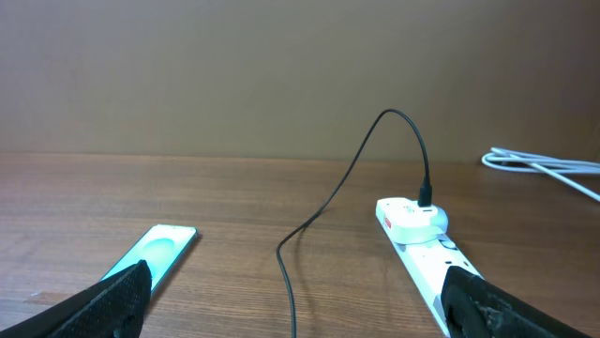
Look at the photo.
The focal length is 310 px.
Does reaching the phone at (163, 244) mean moving the hand left or right? Reply in plain English.
=> That's left.
How much farther forward along the gripper's axis is the phone at (163, 244) than the fingertips? Report lengths in mm. Reply in plain English.
=> Estimated 238 millimeters.
